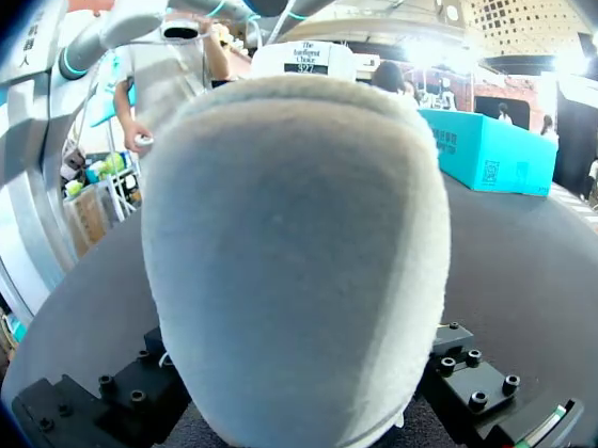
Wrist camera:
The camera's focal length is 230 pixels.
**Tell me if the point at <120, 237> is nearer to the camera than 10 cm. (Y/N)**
N

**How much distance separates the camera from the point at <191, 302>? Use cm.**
That's 4.0 cm.

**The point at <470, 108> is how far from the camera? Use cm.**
It's 372.3 cm away.

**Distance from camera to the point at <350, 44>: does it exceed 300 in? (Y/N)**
N

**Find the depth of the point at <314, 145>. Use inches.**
Its depth is about 1.4 in.

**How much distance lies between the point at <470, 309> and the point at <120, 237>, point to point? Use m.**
Estimated: 0.431 m.

